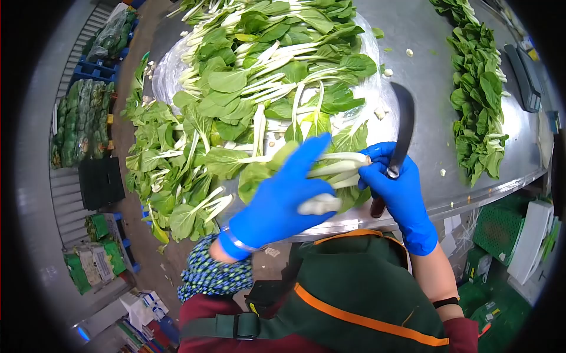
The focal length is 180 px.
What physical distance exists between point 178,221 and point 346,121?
0.55 meters

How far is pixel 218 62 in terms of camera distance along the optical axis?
37.2 cm

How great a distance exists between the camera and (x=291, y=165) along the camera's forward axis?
0.727ft

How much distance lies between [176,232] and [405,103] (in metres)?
0.63

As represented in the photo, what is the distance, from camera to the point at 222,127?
1.367 feet

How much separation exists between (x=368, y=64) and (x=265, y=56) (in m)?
0.26

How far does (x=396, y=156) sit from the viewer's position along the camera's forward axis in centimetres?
17.0

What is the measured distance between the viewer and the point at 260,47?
38.3 cm

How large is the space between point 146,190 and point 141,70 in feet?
2.73

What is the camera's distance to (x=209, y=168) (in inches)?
17.77

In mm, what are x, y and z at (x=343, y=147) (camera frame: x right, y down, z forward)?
(125, -63, 407)

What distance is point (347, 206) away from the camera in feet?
1.40

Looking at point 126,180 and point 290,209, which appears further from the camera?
point 126,180

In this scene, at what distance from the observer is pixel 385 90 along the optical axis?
383 millimetres

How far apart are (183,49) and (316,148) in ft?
2.14

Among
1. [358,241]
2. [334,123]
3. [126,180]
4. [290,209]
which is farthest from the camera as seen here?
[126,180]

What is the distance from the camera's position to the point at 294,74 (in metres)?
0.39

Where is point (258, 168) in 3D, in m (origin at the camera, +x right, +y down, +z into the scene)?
(-0.054, -0.011, 0.306)

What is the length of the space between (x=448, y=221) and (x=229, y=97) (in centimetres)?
180.9

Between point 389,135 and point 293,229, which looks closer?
point 293,229

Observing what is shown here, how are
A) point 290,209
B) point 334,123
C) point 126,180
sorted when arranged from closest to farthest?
point 290,209 → point 334,123 → point 126,180

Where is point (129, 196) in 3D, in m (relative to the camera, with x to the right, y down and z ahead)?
(-2.140, 0.289, 1.696)
